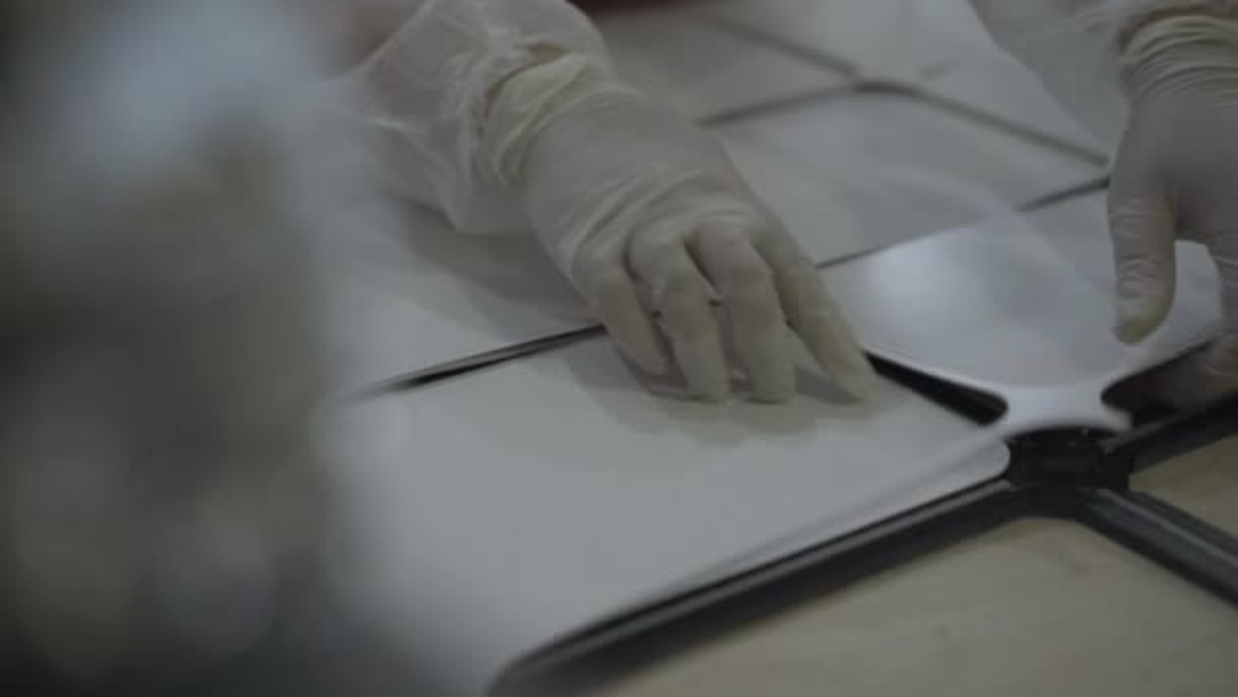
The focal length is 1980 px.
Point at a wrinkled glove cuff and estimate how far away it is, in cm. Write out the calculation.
Position in the image: (538, 109)
Endpoints: (483, 157), (595, 60)
Size in the image = √((595 − 483)² + (157 − 60)²) = 148 px
Physical size ≈ 6.3 cm
Distance = focal length × physical size / size in the image = 1980 × 6.3 / 148 = 84.3 cm
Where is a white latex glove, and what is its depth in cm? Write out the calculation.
Position in the image: (664, 233)
Endpoints: (505, 82), (860, 396)
Size in the image = √((860 − 505)² + (396 − 82)²) = 474 px
Physical size ≈ 18.9 cm
Distance = focal length × physical size / size in the image = 1980 × 18.9 / 474 = 78.9 cm
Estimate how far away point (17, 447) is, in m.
0.522
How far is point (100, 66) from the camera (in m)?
0.514
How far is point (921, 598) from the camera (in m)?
0.681
